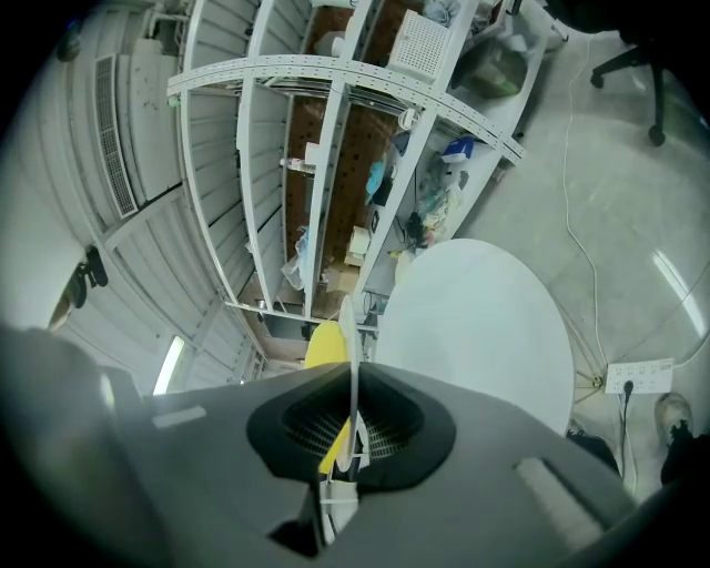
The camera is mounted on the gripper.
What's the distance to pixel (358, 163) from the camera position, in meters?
Around 1.203 meters.
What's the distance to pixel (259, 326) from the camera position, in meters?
Around 3.322 meters.
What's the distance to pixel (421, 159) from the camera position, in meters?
Around 1.090 meters.
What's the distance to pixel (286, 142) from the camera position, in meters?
Around 1.016 meters.
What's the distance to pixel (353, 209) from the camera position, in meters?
Around 1.490 meters.
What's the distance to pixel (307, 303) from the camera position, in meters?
Around 1.527 meters.
